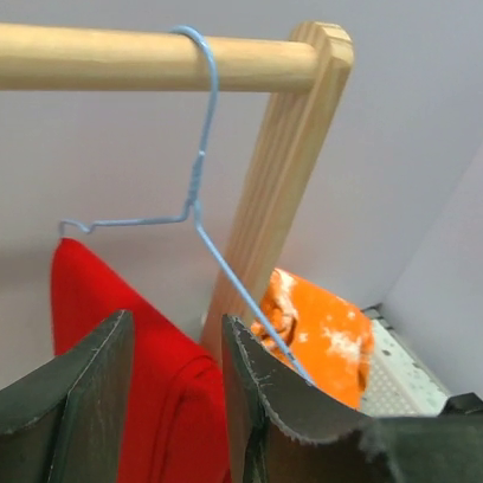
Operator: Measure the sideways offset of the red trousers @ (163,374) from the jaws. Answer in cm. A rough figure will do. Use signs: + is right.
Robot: -2
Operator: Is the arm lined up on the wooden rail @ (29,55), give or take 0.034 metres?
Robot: No
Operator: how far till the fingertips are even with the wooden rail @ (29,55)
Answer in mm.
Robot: 104
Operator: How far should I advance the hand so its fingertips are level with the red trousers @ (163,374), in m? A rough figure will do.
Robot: 0.07
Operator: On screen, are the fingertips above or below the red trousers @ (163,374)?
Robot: Above
